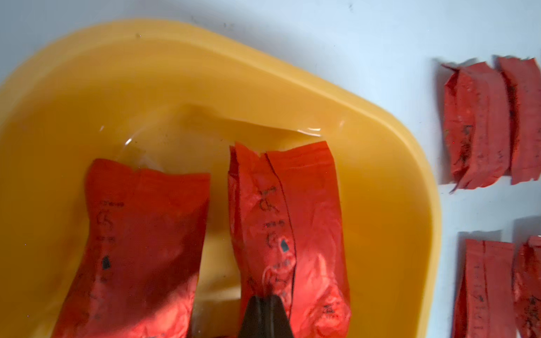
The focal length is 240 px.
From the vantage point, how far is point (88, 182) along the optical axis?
0.102m

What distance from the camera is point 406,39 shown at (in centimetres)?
18.7

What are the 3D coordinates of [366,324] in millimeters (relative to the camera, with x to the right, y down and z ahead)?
(50, 76, 123)

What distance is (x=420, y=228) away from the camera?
10.9 cm

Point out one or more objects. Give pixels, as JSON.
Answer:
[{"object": "yellow storage box", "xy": [42, 129]}]

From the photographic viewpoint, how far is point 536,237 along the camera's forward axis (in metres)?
0.213

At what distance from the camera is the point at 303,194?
4.08 inches

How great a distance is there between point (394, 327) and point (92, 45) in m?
0.155

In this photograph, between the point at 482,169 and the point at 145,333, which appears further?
the point at 482,169

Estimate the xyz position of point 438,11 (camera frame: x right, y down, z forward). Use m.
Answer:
(0.137, -0.121, 0.197)

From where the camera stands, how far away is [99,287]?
3.72 inches

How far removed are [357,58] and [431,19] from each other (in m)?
0.081

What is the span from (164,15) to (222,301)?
0.157 meters

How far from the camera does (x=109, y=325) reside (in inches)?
3.81

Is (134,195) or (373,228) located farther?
(373,228)

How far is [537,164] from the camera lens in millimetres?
224

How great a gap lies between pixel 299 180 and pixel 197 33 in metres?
0.065

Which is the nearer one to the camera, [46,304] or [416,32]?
[46,304]
